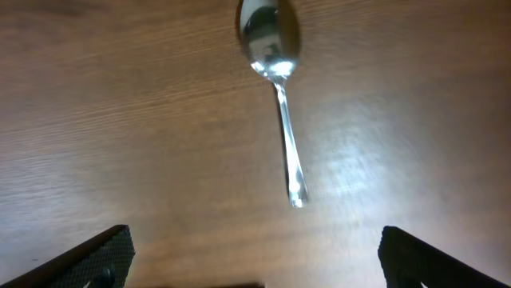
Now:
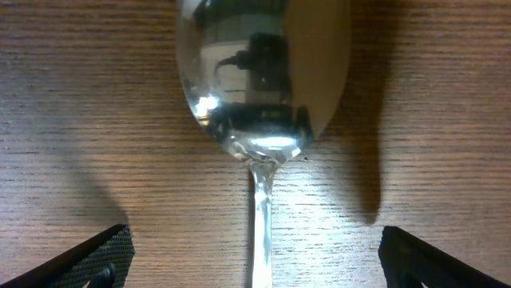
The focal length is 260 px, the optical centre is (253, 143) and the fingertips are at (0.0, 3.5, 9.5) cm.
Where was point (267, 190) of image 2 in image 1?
[283, 92]
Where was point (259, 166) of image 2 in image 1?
[276, 81]
